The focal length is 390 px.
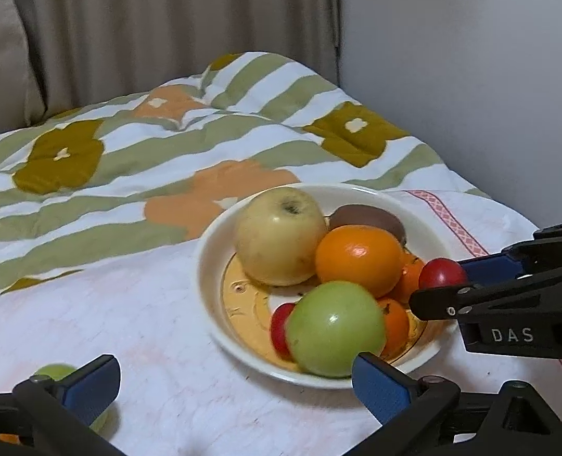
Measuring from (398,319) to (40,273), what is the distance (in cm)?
58.6

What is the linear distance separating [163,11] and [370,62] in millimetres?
698

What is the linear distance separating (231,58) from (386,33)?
0.483 meters

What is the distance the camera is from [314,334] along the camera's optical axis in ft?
0.649

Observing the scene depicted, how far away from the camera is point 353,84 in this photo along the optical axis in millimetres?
1351

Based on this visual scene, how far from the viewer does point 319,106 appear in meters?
0.953

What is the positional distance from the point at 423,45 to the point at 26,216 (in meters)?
1.075

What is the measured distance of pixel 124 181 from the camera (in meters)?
0.748

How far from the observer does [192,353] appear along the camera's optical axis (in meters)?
0.254

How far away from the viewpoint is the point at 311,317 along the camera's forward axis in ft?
0.660

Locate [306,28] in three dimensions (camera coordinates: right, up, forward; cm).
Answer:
(11.2, 74.3, 130.5)

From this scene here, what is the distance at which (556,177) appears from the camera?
675 mm

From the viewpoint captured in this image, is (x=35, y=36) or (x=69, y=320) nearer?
(x=69, y=320)

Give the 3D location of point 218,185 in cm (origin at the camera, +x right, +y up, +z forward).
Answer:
(-11.6, 8.0, 71.8)

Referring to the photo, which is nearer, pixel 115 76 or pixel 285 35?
pixel 115 76

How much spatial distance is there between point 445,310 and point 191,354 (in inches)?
6.65

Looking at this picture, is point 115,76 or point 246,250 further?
point 115,76

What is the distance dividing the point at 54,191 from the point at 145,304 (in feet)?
2.071

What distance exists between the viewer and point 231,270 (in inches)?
12.00

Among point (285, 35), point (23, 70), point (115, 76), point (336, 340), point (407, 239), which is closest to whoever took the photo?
point (336, 340)

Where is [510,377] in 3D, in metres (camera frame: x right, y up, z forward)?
(0.172, -0.102, 0.232)

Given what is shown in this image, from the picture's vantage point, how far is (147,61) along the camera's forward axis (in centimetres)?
117.6

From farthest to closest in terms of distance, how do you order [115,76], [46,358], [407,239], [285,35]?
1. [285,35]
2. [115,76]
3. [407,239]
4. [46,358]
